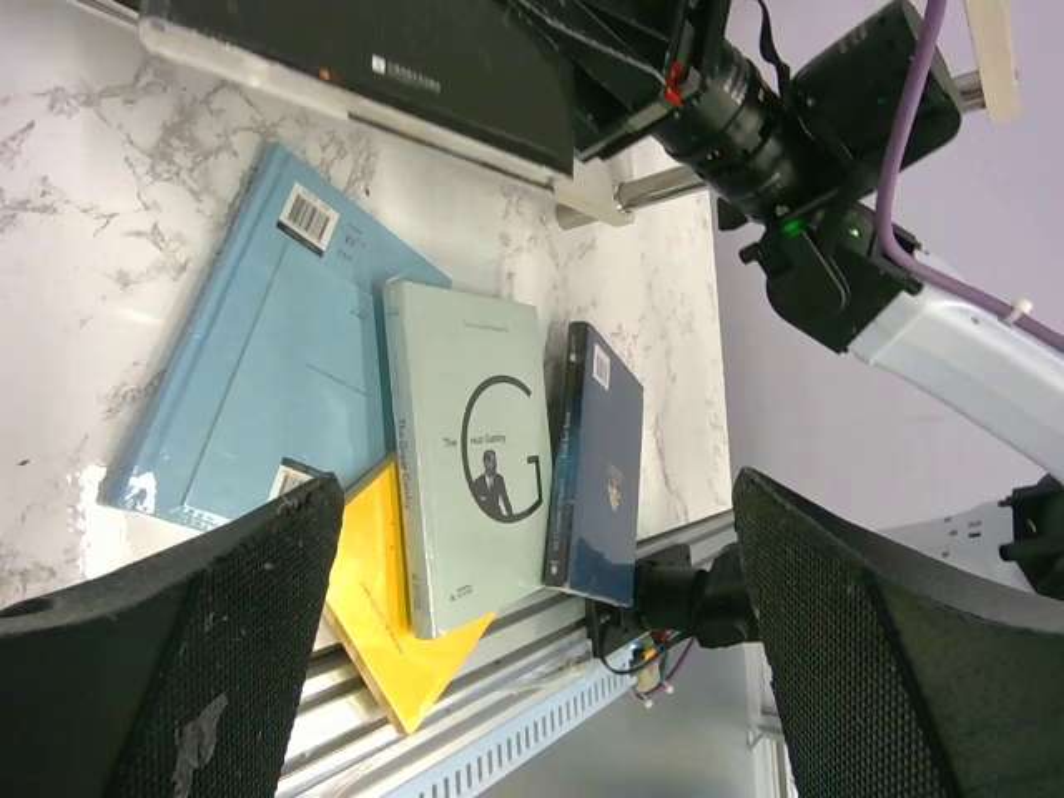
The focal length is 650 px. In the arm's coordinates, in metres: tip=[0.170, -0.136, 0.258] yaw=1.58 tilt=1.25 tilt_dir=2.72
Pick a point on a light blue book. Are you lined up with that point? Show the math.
Light blue book: at (271, 398)
Going straight down, the gripper lands at: (131, 496)
Error right in the picture: about 0.064 m
Error up in the picture: about 0.053 m
Picture right, in the arm's axes = (cos(yaw), sin(yaw)) = (cos(1.58), sin(1.58)) = (-0.009, 1.000)
Picture up, in the arm's axes = (-sin(yaw), cos(yaw)) = (-1.000, -0.009)
Move = error right * picture right + error up * picture up = 0.064 * (-0.009, 1.000) + 0.053 * (-1.000, -0.009) = (-0.054, 0.064) m
Goal = tip + move = (0.170, -0.136) + (-0.054, 0.064) = (0.116, -0.072) m
Distance to move = sqrt((-0.054)^2 + 0.064^2) = 0.084 m
Lined up (within 0.02 m)? 0.084 >= 0.02, so no
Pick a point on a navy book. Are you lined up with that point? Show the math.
Navy book: at (589, 561)
Going straight down, the gripper lands at: (131, 496)
Error right in the picture: about 0.321 m
Error up in the picture: about -0.049 m
Picture right, in the arm's axes = (cos(yaw), sin(yaw)) = (cos(1.58), sin(1.58)) = (-0.009, 1.000)
Picture up, in the arm's axes = (-sin(yaw), cos(yaw)) = (-1.000, -0.009)
Move = error right * picture right + error up * picture up = 0.321 * (-0.009, 1.000) + (-0.049) * (-1.000, -0.009) = (0.046, 0.321) m
Goal = tip + move = (0.170, -0.136) + (0.046, 0.321) = (0.216, 0.185) m
Distance to move = sqrt(0.046^2 + 0.321^2) = 0.324 m
Lined up (within 0.02 m)? 0.324 >= 0.02, so no
